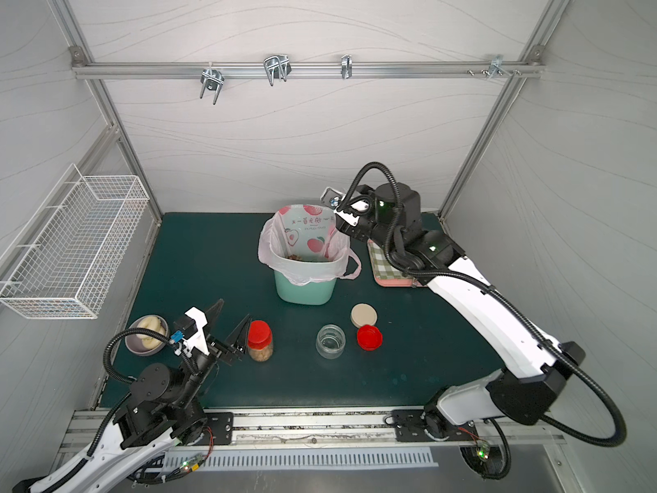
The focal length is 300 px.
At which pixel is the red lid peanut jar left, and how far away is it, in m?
(259, 340), 0.770 m
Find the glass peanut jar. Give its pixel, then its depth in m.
(331, 339), 0.904 m
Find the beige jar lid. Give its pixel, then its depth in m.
(363, 314), 0.942 m
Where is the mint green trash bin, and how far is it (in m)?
(320, 292), 0.933 m
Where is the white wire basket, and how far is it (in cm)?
(72, 257), 70.2 cm
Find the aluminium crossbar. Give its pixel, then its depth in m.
(465, 70), 0.813 m
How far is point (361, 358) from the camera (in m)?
0.87
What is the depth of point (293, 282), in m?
0.81
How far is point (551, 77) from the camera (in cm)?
80.2
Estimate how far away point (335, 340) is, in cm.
89.7
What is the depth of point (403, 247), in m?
0.51
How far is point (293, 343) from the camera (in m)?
0.90
